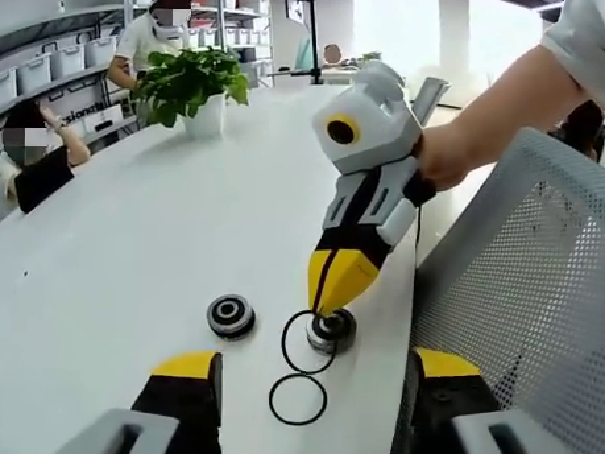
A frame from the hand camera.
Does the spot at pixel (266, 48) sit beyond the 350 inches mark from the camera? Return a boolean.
False
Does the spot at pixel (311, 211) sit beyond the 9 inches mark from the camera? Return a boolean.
True
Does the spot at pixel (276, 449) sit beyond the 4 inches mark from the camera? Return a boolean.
True
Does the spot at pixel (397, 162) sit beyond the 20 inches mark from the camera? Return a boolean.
False
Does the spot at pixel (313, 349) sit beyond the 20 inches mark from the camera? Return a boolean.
False
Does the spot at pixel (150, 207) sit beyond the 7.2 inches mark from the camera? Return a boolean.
True
